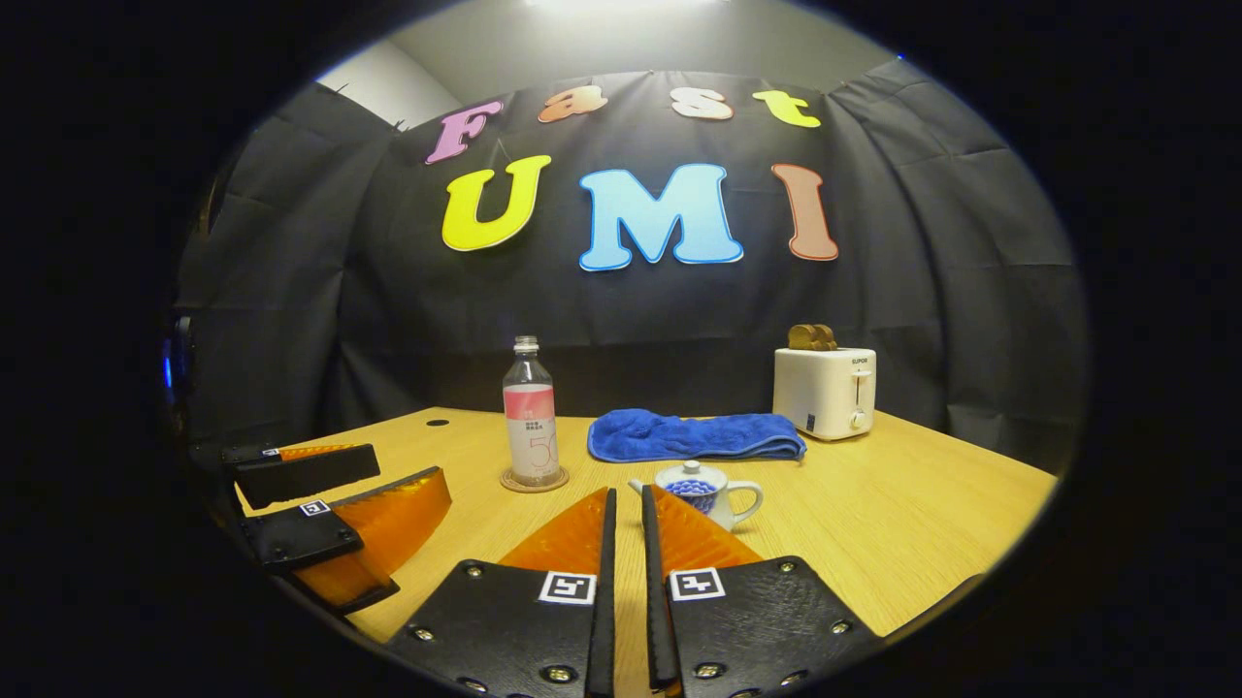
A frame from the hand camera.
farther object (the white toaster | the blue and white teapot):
The white toaster
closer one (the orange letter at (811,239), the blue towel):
The blue towel
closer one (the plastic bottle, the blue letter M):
The plastic bottle
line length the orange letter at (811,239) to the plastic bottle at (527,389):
0.779 meters
